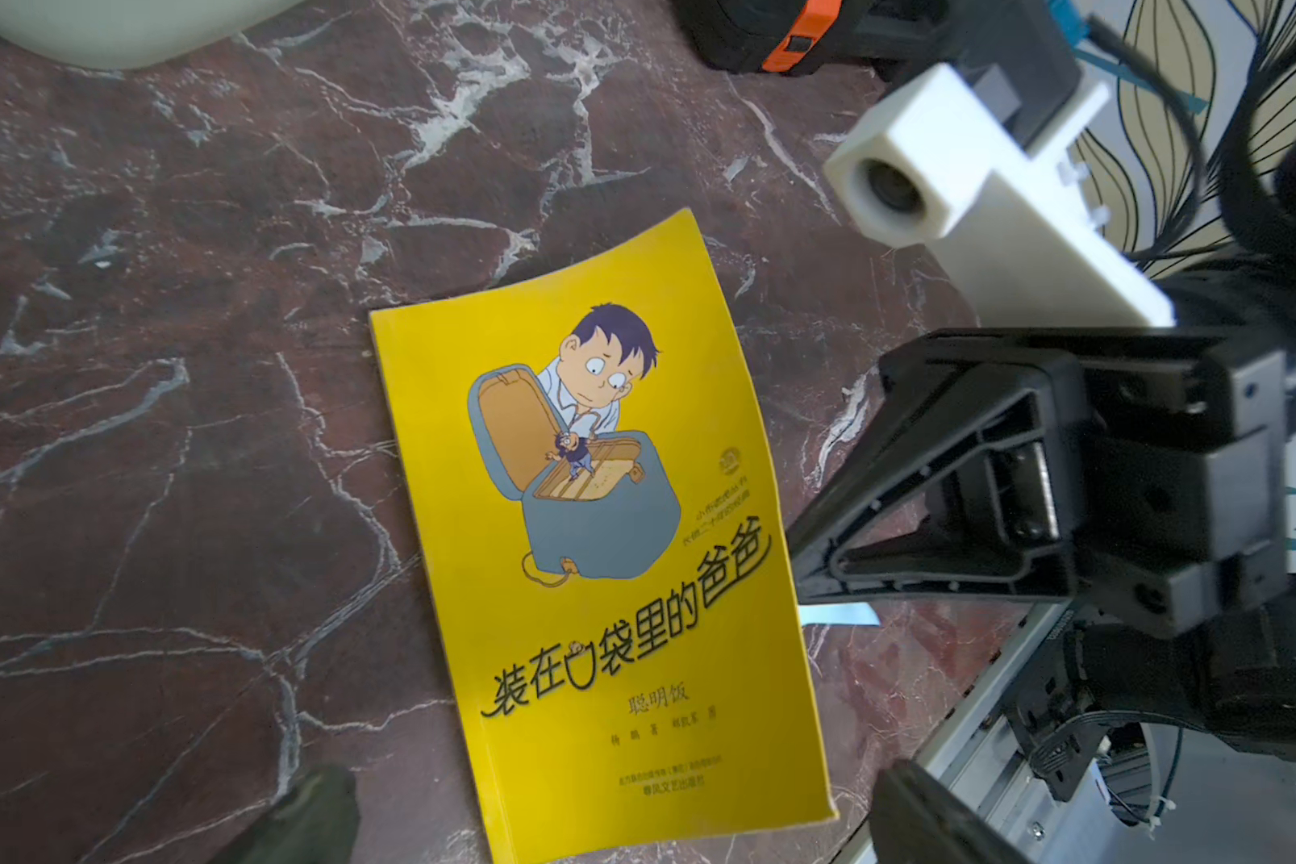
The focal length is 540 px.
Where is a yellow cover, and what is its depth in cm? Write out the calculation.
Location: (606, 550)
Edge pixels: (545, 276), (672, 838)
Apparent span = √((672 − 545)² + (838 − 276)²) = 576 px
Real span ≈ 20.7 cm
Depth = focal length × real span ÷ apparent span = 540 × 20.7 ÷ 576 = 19.4 cm
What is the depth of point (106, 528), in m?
0.180
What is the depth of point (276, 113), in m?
0.240
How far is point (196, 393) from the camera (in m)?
0.200
